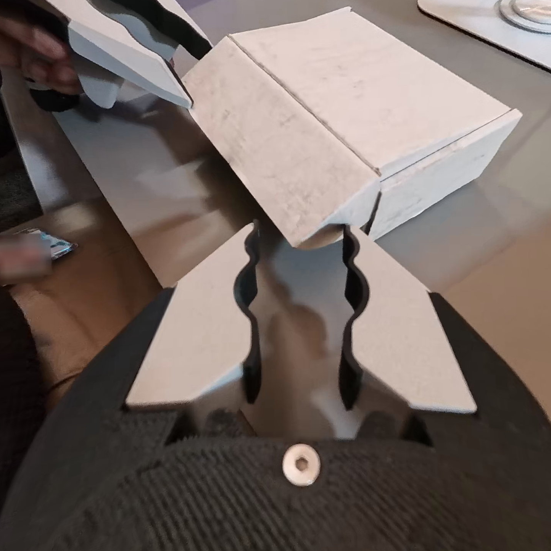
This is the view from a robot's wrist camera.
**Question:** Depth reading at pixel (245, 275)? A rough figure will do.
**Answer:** The camera is 4 inches from pixel (245, 275).

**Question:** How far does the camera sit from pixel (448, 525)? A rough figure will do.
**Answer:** Its depth is about 2 inches.

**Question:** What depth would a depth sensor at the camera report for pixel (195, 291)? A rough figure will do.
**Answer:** Estimated at 4 inches.

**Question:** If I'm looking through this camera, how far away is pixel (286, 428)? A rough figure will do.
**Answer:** 6 inches or so.

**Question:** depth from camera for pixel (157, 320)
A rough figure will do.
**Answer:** 3 inches or so.

